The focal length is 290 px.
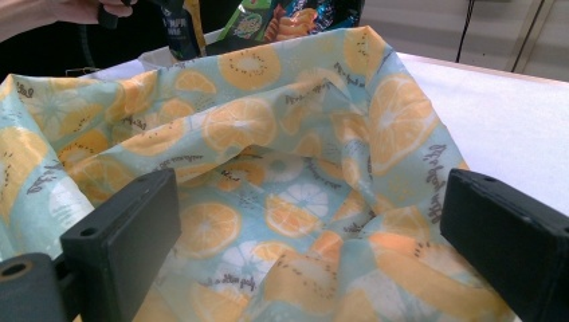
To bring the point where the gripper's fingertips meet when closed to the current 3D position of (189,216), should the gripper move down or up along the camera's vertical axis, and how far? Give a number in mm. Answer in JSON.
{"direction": "down", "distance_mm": 34}

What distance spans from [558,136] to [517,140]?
0.038 metres

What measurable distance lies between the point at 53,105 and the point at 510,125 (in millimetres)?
392

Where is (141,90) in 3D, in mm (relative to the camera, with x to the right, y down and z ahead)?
(-109, -53, 222)

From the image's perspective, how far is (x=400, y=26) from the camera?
56.01 inches

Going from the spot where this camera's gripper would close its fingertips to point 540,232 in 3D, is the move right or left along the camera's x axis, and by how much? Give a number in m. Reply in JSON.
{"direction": "right", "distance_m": 0.044}

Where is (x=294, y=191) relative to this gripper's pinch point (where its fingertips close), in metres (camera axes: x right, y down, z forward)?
(-0.001, 0.017, 0.113)

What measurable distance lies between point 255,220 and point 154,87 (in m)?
0.129

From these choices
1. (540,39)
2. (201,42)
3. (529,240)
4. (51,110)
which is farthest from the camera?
(540,39)

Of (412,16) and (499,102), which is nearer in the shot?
(499,102)

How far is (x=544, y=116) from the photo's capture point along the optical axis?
11.79 inches

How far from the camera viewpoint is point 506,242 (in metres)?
0.067

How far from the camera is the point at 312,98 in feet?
0.679

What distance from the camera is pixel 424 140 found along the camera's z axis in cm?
10.5

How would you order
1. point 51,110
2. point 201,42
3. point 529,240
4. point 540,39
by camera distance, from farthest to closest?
point 540,39 > point 201,42 > point 51,110 > point 529,240

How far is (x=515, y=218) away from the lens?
0.212 ft

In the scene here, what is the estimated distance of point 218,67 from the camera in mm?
214

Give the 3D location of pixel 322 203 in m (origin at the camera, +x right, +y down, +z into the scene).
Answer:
(0.029, 0.031, 0.215)

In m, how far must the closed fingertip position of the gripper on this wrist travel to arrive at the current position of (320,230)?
0.096

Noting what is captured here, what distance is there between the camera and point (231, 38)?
1.686ft

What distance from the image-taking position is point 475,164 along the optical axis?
250 millimetres

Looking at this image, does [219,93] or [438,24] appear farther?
[438,24]

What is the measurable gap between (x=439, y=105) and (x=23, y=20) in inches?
21.00

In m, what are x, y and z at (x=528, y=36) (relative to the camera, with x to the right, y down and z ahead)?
(0.984, -0.499, 1.168)

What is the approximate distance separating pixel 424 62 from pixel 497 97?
127mm

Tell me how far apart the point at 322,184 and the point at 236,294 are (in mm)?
100

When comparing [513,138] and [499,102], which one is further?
[499,102]
